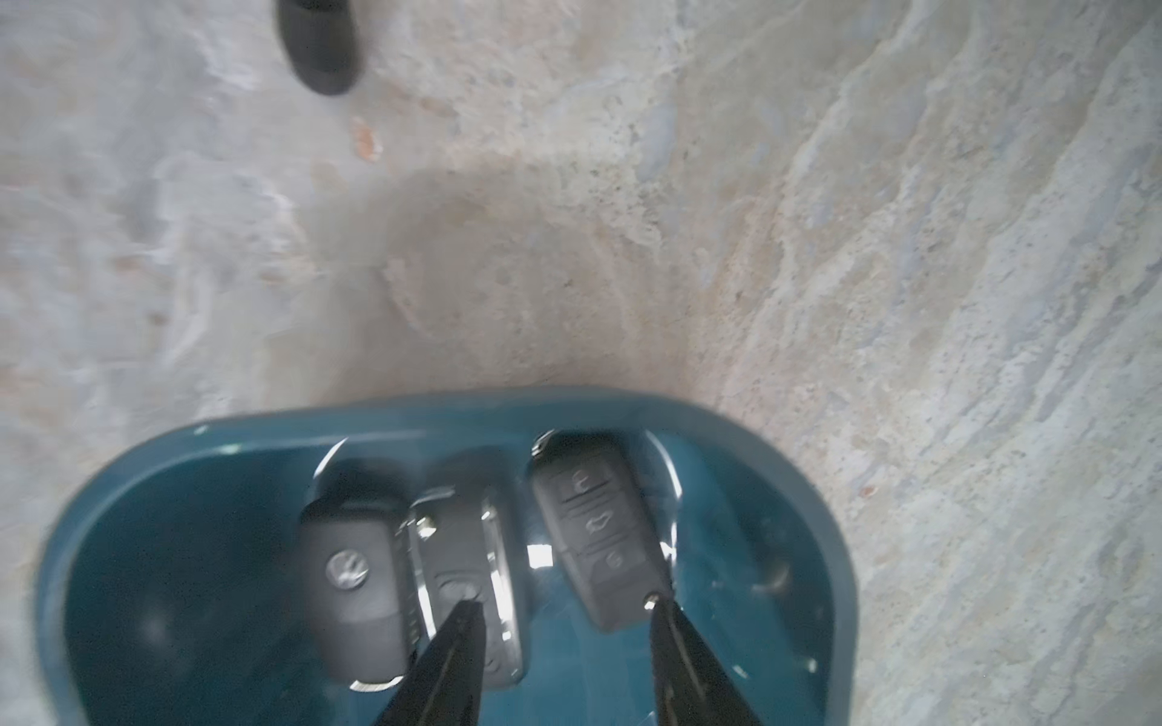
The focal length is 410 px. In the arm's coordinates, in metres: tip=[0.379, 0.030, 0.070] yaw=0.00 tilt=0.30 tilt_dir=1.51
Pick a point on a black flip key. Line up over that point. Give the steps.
Black flip key: at (587, 492)
Spot straight below the gripper: (564, 531)
Gap right in the image ≈ 0.008 m
Gap up in the image ≈ 0.012 m
Image right, in the arm's axes = (cos(yaw), sin(yaw)) = (cos(0.00), sin(0.00)) = (1.000, 0.000)
Image up, in the arm's axes = (-sin(yaw), cos(yaw)) = (0.000, 1.000)
Move = gap right × image right + gap up × image up = 0.008 × (1.000, 0.000) + 0.012 × (0.000, 1.000) = (0.008, 0.012) m
Target = tip + move = (0.379, 0.030) + (0.008, 0.012) = (0.387, 0.042) m
Distance to move = √(0.008² + 0.012²) = 0.014 m
Lined up to begin with (within 0.02 m)? 0.014 < 0.02, so yes
